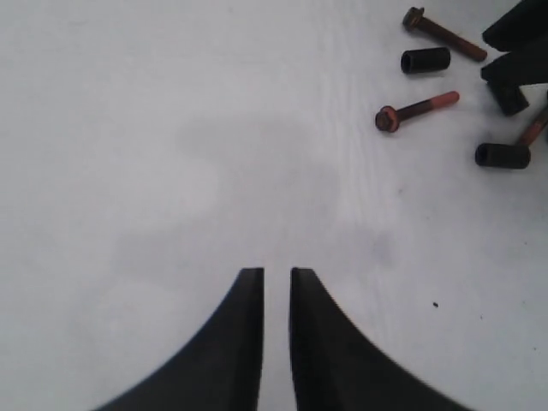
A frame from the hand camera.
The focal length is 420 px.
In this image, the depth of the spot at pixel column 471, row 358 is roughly 0.277 meters.
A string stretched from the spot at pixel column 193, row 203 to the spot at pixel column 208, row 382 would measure 0.225 meters.
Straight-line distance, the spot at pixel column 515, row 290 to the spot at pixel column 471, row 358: 0.060 meters.
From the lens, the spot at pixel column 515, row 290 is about 0.298 meters away.
